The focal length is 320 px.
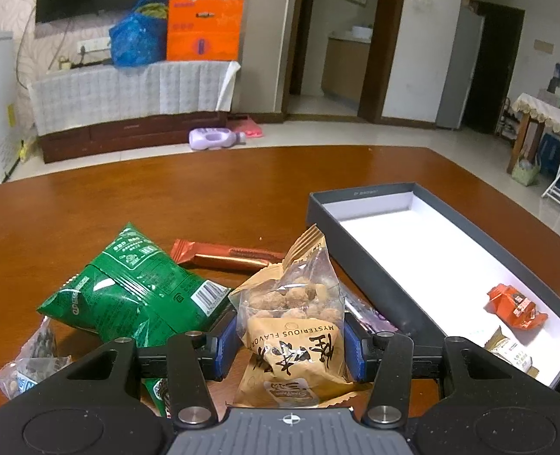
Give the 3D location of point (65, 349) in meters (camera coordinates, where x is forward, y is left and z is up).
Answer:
(0.198, 0.170, -0.092)

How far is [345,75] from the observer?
320.4 cm

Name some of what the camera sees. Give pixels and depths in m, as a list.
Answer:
- white floor (413, 244): 0.360 m
- brown table (197, 196): 0.424 m
- orange packet (514, 307): 0.246 m
- green bag (133, 291): 0.176 m
- red-brown bar (228, 255): 0.298 m

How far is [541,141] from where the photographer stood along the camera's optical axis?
2.507 m

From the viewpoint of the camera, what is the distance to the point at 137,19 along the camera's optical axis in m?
1.330

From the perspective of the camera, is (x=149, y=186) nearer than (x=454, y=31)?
Yes

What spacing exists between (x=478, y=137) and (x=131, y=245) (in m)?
4.122

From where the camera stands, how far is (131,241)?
21.3 centimetres

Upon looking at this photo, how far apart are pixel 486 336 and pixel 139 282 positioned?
0.291 metres

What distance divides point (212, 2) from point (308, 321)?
184.4 cm

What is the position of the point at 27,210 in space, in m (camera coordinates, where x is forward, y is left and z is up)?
(0.350, 0.356, 0.029)

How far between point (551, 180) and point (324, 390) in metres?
3.652

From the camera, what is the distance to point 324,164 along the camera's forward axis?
553 mm

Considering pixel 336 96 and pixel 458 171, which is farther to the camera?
pixel 336 96

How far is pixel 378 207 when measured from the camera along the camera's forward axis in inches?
15.87

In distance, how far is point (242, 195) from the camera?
0.436m

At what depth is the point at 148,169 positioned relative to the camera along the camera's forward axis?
0.481 meters
